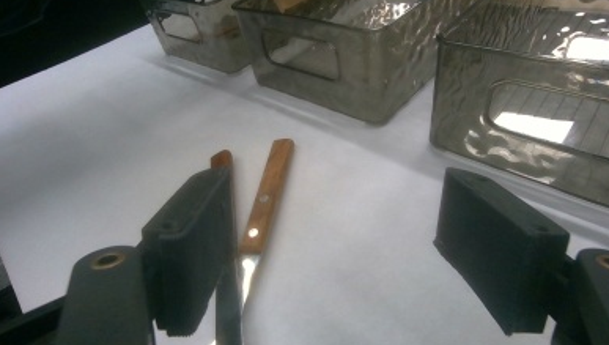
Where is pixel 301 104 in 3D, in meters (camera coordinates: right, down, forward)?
(-0.003, -0.060, 0.303)

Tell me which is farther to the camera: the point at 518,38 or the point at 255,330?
the point at 518,38

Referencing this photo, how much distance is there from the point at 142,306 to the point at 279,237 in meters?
0.153

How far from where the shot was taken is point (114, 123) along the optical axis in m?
0.334

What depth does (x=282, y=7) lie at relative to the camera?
33.4 centimetres

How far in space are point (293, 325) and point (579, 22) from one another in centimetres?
38.1

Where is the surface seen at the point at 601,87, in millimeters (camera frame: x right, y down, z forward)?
(130, -37, 147)

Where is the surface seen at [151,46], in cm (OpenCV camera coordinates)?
(-21.0, -17.3, 46.5)

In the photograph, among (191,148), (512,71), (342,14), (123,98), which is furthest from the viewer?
(342,14)

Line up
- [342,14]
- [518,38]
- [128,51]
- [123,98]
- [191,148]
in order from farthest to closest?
[128,51]
[342,14]
[123,98]
[518,38]
[191,148]

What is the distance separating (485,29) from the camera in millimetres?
234

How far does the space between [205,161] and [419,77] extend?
183 millimetres

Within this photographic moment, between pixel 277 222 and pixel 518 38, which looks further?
pixel 518 38

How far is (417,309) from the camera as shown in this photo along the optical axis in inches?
6.40

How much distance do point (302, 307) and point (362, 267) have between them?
0.038 meters

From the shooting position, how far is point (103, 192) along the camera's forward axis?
0.262m

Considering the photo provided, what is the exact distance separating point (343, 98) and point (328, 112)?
2.4 centimetres

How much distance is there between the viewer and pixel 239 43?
351mm

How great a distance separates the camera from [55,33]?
1.713 feet

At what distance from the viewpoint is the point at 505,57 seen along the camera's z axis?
16.5 cm

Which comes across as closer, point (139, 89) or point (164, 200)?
point (164, 200)

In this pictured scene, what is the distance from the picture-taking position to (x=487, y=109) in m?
0.190

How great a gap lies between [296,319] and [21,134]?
0.357 meters
